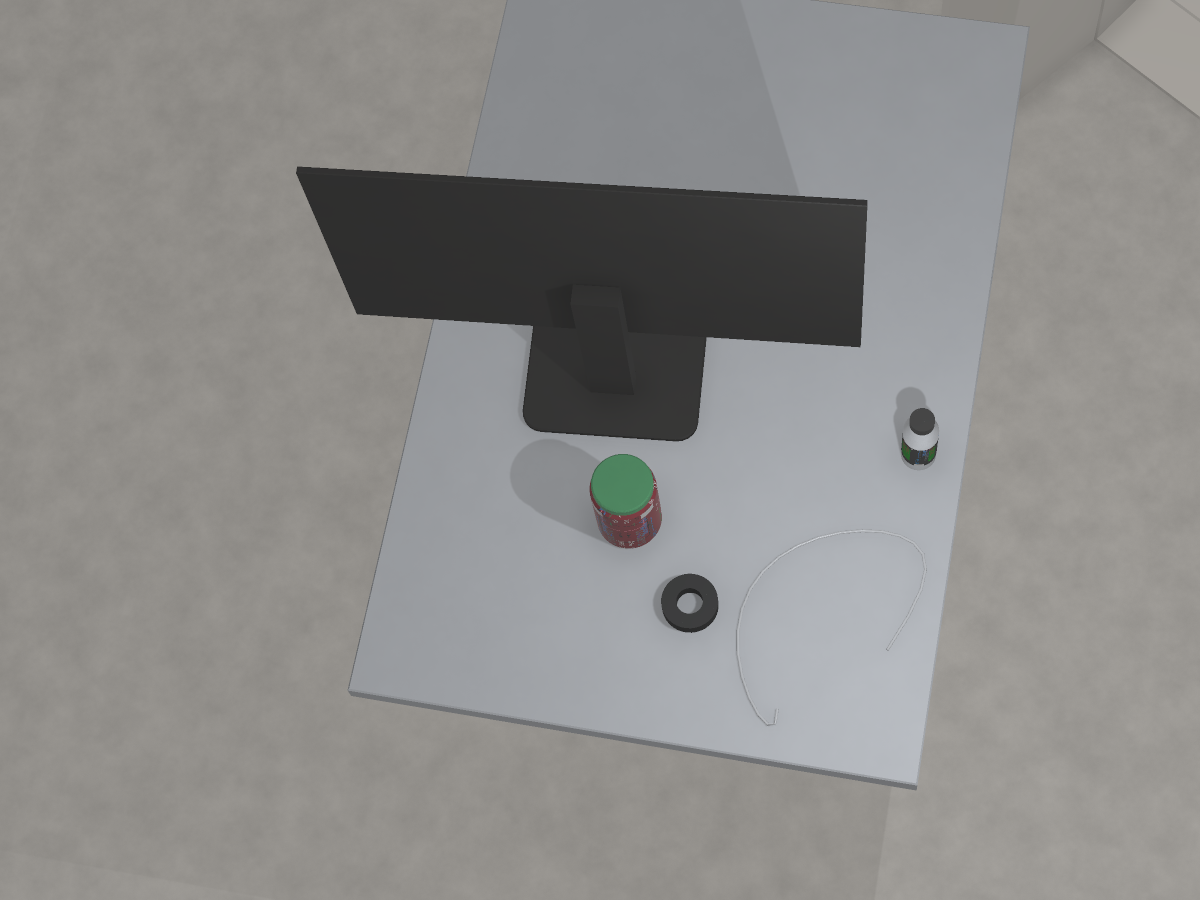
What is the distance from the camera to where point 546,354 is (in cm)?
308.4

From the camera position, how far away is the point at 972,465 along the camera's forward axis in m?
3.866

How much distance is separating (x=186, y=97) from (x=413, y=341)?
0.621 metres

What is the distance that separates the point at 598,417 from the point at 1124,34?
4.989 ft

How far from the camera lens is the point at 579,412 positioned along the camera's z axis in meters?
3.053

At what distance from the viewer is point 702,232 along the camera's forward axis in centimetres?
265.5

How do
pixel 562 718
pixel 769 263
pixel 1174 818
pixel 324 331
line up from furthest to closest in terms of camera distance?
1. pixel 324 331
2. pixel 1174 818
3. pixel 562 718
4. pixel 769 263

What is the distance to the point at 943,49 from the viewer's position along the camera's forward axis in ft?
10.504

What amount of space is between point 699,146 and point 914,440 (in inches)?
20.62

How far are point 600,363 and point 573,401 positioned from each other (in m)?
0.106

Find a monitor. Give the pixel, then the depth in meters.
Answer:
(598, 279), 2.801 meters

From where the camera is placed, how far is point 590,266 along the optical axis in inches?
109.03

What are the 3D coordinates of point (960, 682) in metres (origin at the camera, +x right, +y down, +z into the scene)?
(0.551, 0.355, 3.745)

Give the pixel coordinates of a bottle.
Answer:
(920, 440)

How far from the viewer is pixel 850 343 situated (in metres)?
2.897

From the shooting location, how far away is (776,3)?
3246 mm

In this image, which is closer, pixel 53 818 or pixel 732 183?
pixel 732 183

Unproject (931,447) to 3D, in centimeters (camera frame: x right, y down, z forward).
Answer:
(39.7, -0.3, 293.7)

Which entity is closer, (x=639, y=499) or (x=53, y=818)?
(x=639, y=499)
